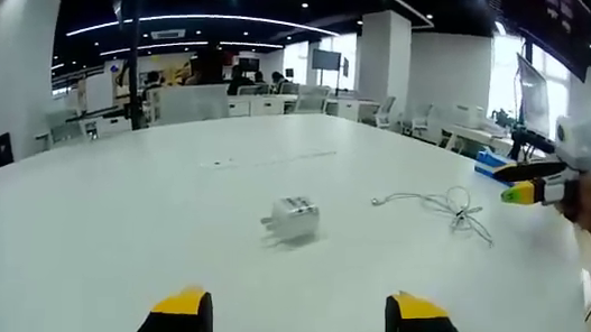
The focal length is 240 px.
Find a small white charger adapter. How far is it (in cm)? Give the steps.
Location: (292, 218)
Endpoints: (262, 221), (318, 216)
Apparent span = √((318 − 262)² + (221 − 216)²) = 56 px
Physical span ≈ 5.6 cm
Depth = focal length × physical span ÷ apparent span = 240 × 5.6 ÷ 56 = 24.0 cm
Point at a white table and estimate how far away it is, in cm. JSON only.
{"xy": [120, 242], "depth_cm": 20.4}
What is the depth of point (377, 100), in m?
3.90
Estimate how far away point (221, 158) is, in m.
0.47
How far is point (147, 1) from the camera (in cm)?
267.9
